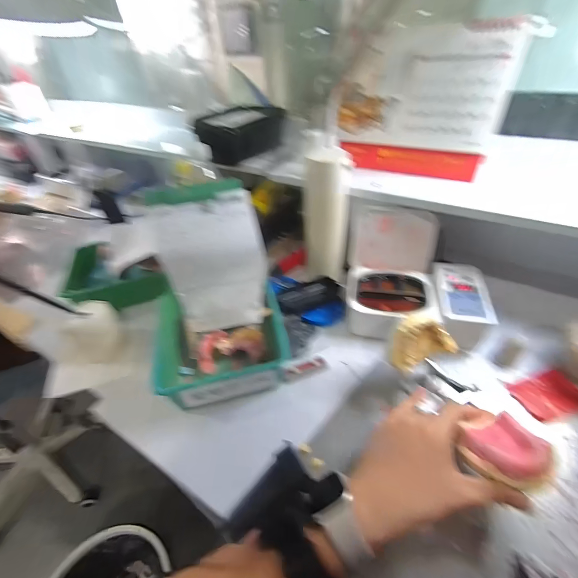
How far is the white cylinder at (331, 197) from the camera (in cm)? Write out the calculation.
Opposite edges: (330, 132), (317, 276)
True size: about 23.9 cm
Size in the image = sqrt((330 - 317)^2 + (276 - 132)^2) = 145 px
Focal length: about 300 px
Distance = focal length * true size / size in the image = 300 * 23.9 / 145 = 49.4 cm
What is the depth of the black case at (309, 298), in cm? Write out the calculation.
Opposite edges: (280, 308), (340, 285)
True size: about 11.0 cm
Size in the image = sqrt((340 - 280)^2 + (308 - 285)^2) = 64 px
Distance = focal length * true size / size in the image = 300 * 11.0 / 64 = 51.6 cm
